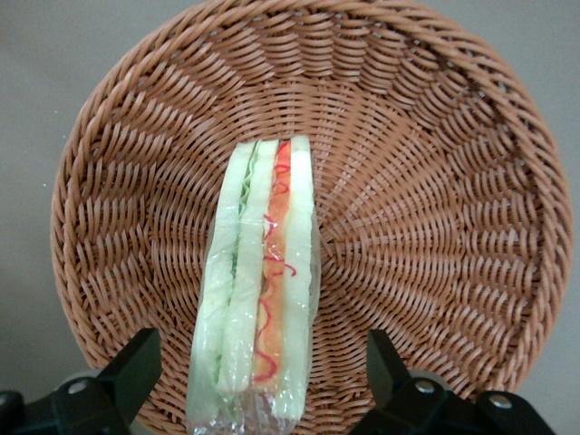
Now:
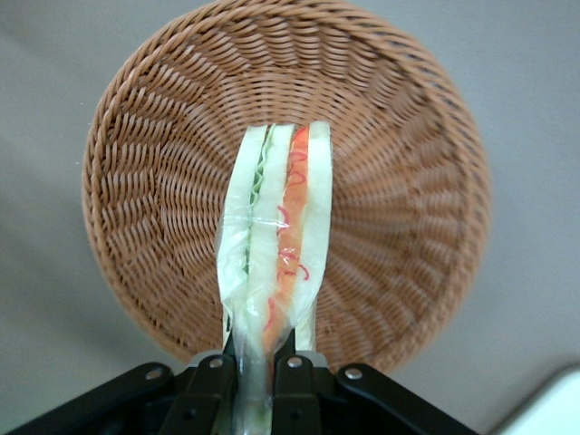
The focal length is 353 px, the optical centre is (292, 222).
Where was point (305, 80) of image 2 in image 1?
[340, 94]
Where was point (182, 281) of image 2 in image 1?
[174, 334]
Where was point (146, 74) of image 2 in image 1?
[148, 75]
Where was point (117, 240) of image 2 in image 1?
[94, 285]
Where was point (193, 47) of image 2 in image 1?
[211, 45]
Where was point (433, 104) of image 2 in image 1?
[507, 124]
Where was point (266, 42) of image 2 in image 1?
[300, 44]
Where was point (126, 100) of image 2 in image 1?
[119, 106]
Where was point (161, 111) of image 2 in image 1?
[161, 124]
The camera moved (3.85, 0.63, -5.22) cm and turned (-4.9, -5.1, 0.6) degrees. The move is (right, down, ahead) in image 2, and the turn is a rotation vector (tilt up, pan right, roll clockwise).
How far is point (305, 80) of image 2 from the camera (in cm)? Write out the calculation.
In image 1: (340, 94)
Lens distortion: small
Without the rotation = (340, 94) rotated by (4.9, 5.1, -0.6) degrees = (373, 55)
Disparity in x = 373 - 305 = 68 px
Pixels from centre = 373 - 292 = 81 px
Depth = (focal length * move right - pixels from centre * move ahead) / disparity = (353 * 3.85 - 81 * (-5.22)) / 68 = (1359.05 - (-422.82)) / 68 = 1781.87 / 68 = 26.2 cm
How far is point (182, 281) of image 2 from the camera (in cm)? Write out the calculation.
In image 1: (174, 334)
Lens distortion: small
Without the rotation = (174, 334) rotated by (4.9, 5.1, -0.6) degrees = (211, 300)
Disparity in x = 211 - 182 = 29 px
Pixels from centre = 211 - 292 = -81 px
Depth = (focal length * move right - pixels from centre * move ahead) / disparity = (353 * 3.85 - (-81) * (-5.22)) / 29 = (1359.05 - 422.82) / 29 = 936.23 / 29 = 32.3 cm
